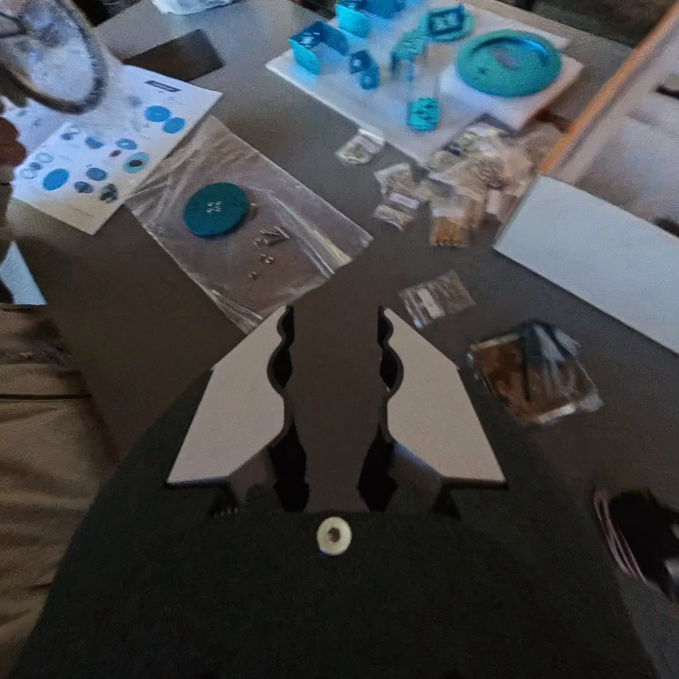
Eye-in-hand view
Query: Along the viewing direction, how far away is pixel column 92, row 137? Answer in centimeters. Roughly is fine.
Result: Depth: 43 centimeters.
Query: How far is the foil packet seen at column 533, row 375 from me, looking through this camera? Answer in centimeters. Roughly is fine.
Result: That's 22 centimeters.
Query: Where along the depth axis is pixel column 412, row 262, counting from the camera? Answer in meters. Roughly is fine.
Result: Approximately 0.29 meters.
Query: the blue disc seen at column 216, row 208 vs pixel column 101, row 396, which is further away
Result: Farther: the blue disc seen at column 216, row 208
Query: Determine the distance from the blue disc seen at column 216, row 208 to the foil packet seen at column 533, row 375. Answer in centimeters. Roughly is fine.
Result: They're about 37 centimeters apart.
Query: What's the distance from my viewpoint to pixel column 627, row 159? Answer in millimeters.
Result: 248 millimeters.
